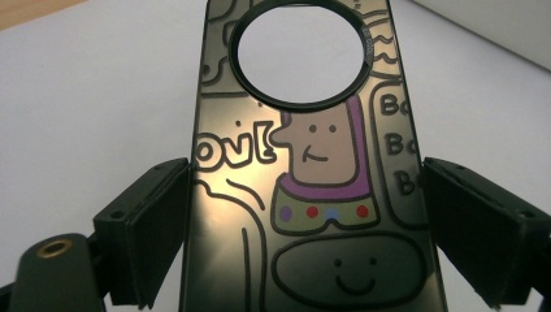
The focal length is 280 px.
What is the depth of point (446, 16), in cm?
29.6
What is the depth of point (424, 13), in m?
0.30
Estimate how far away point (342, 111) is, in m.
0.09
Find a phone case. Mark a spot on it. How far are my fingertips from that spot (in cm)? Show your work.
Where the fingertips would meet: at (299, 174), depth ≈ 11.4 cm
Phone case: at (308, 241), depth ≈ 7.8 cm
Ahead = object depth - fingertip depth = 7.8 - 11.4 = -3.6 cm
Right of the fingertips ≈ 0.0 cm
Down from the fingertips ≈ 1.6 cm
Total distance = sqrt(ahead^2 + right^2 + down^2) = sqrt((-3.6)^2 + 0.0^2 + 1.6^2) = 3.9 cm
